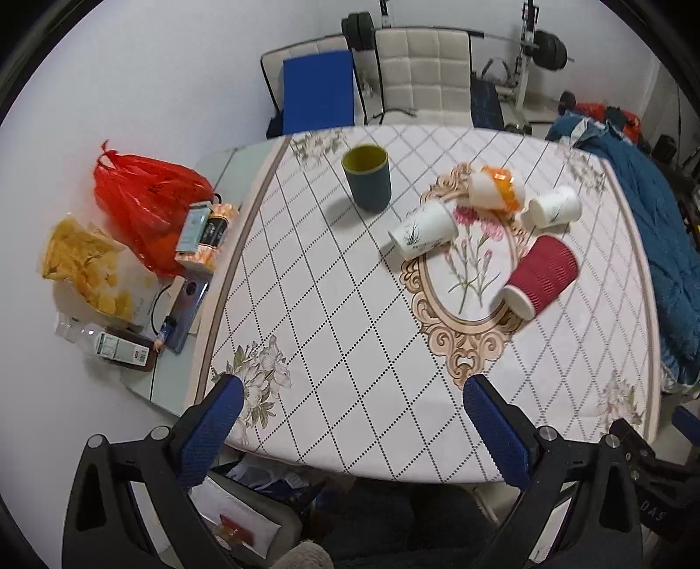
1. Would the centre of the photo get closer to the red ripple-walled cup at pixel (547, 269) if the red ripple-walled cup at pixel (547, 269) were nudged slightly rightward? Format: JSON
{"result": "no"}
2. After turning the printed photo 360 degrees, which side of the white paper cup at pixel (431, 226) is the red ripple-walled cup at pixel (547, 269) on, right or left? Format: JSON
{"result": "right"}
